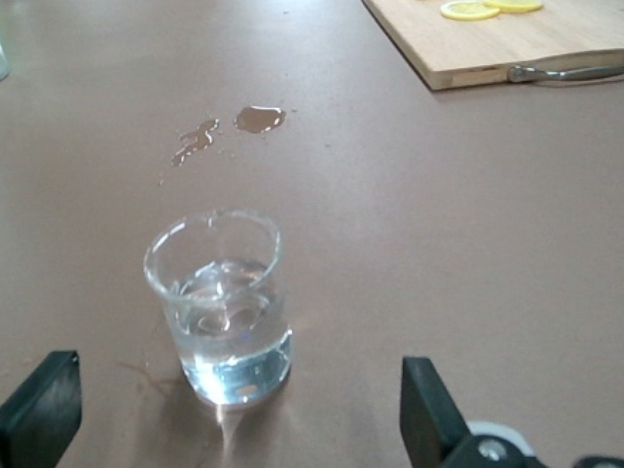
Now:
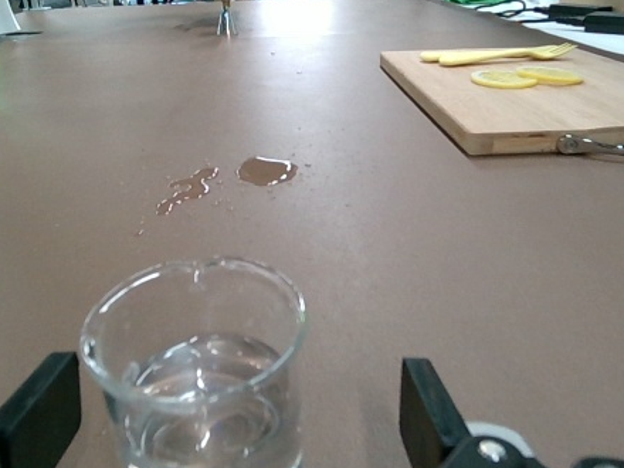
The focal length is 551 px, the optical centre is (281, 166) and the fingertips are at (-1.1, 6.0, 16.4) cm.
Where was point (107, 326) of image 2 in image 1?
[157, 260]
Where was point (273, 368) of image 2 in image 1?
[263, 275]
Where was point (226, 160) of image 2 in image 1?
[224, 111]
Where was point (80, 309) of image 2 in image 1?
[128, 253]
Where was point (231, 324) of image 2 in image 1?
[236, 251]
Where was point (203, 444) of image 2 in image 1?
[226, 327]
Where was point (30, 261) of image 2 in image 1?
[79, 217]
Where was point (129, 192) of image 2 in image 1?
[146, 147]
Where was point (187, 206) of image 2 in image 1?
[196, 156]
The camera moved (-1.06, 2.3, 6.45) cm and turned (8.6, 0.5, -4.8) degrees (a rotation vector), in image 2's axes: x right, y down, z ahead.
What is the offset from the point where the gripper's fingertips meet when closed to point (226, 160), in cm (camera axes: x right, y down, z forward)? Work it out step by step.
Match in image 1: (224, 111)
Lens distortion: small
Without the rotation = (224, 111) rotated by (-8.6, -0.5, 4.8) degrees = (221, 189)
Parallax in y = 189 - 160 = 29 px
Pixels from centre = 189 - 166 = 23 px
Depth = (focal length · move down - pixels from centre · move ahead) / parallax = (551 · 2.3 - 23 · 6.45) / 29 = (1267.3 - 148.35) / 29 = 1118.95 / 29 = 38.6 cm
Right of the camera = (x - centre x) · depth / focal length = (226 - 281) · 38.6 / 551 = -3.9 cm
Down from the camera = (y - centre y) · depth / focal length = (160 - 166) · 38.6 / 551 = -0.4 cm
Offset = (right, down, depth) - fingertips = (-3.9, -0.4, 38.6) - (-1.1, 6.0, 16.4) = (-2.8, -6.4, 22.2) cm
If I closed now, would that point be between the fingertips? no
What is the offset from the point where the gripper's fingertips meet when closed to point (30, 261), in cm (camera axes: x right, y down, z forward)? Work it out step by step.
Match in image 1: (79, 217)
Lens distortion: small
Without the rotation = (79, 217) rotated by (-8.6, -0.5, 4.8) degrees = (62, 284)
Parallax in x = 62 - 30 = 32 px
Pixels from centre = 62 - 281 = -219 px
Depth = (focal length · move right - pixels from centre · move ahead) / parallax = (551 · (-1.06) - (-219) · 6.45) / 32 = (-584.06 - (-1412.55)) / 32 = 828.49 / 32 = 25.9 cm
Right of the camera ≈ -11.9 cm
Down from the camera ≈ 4.5 cm
Offset = (right, down, depth) - fingertips = (-11.9, 4.5, 25.9) - (-1.1, 6.0, 16.4) = (-10.8, -1.5, 9.5) cm
If I closed now, would that point be between the fingertips? no
